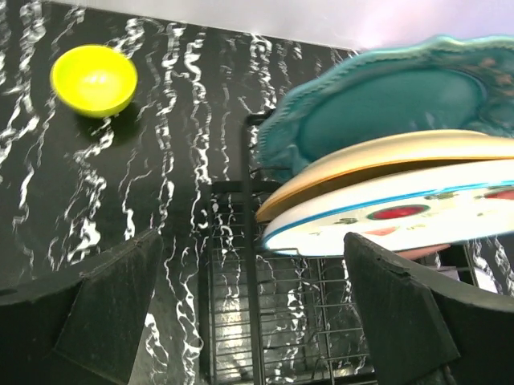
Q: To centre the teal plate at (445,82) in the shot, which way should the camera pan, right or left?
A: right
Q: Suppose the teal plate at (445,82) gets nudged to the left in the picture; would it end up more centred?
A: yes
